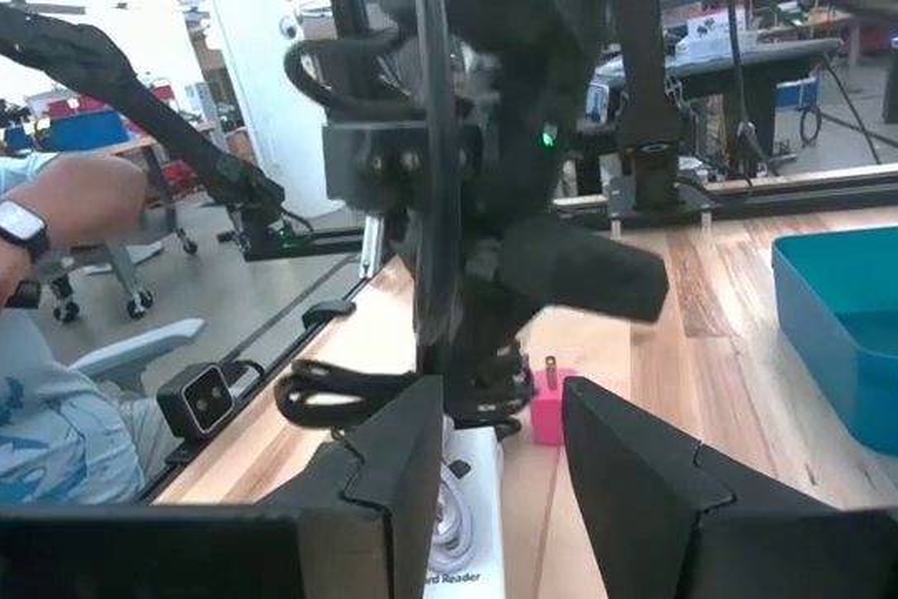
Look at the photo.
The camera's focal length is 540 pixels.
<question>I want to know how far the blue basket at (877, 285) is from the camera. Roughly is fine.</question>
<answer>0.42 meters</answer>
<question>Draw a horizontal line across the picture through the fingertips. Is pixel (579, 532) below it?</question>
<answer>yes</answer>
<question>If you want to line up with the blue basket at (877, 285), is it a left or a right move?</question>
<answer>right</answer>
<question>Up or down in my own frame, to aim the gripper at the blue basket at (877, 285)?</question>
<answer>down</answer>
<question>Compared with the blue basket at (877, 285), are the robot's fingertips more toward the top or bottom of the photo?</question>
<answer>bottom</answer>
